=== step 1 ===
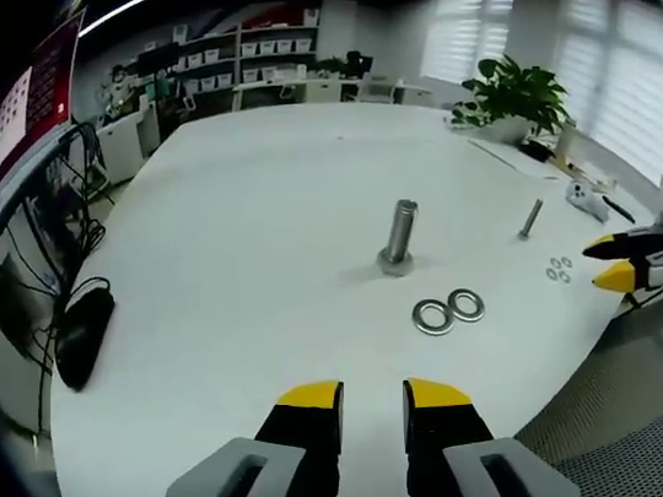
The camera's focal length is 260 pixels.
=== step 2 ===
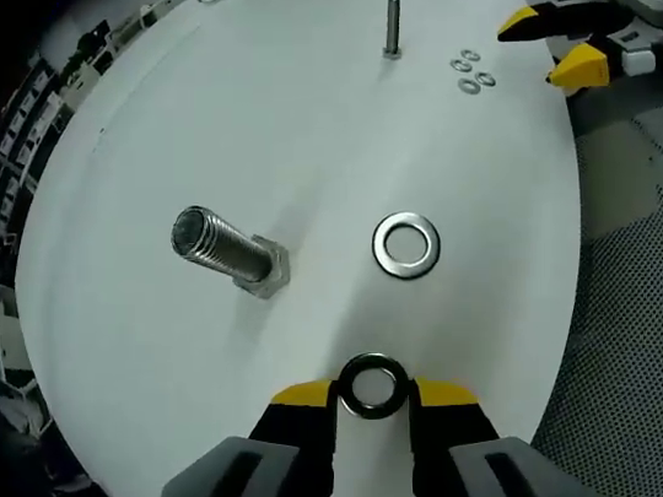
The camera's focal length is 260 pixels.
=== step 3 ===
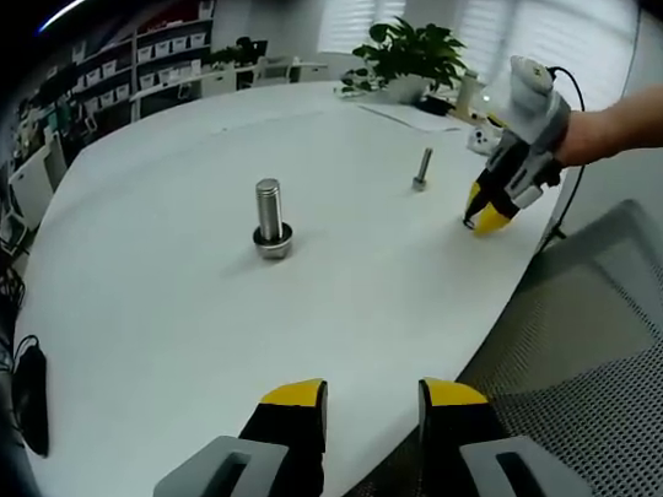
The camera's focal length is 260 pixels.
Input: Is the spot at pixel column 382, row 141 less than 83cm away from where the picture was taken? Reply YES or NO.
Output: YES
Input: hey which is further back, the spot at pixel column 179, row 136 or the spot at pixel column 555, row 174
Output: spot at pixel column 179, row 136
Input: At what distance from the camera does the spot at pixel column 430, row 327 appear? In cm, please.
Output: 18.6
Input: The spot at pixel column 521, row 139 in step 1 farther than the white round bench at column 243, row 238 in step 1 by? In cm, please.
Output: 44.8
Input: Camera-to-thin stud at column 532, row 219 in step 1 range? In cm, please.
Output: 26.5
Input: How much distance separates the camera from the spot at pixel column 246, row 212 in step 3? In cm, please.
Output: 28.0
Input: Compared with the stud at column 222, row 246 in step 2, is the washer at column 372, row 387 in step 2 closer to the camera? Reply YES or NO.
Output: NO
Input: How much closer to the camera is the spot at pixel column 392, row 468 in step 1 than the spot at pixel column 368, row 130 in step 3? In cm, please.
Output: 41.7
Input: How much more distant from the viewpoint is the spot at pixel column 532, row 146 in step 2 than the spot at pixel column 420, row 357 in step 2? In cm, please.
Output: 2.0
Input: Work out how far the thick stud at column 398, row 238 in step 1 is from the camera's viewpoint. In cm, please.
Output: 21.5
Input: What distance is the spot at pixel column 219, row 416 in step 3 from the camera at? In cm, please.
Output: 13.0
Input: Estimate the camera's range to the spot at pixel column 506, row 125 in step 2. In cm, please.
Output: 14.5
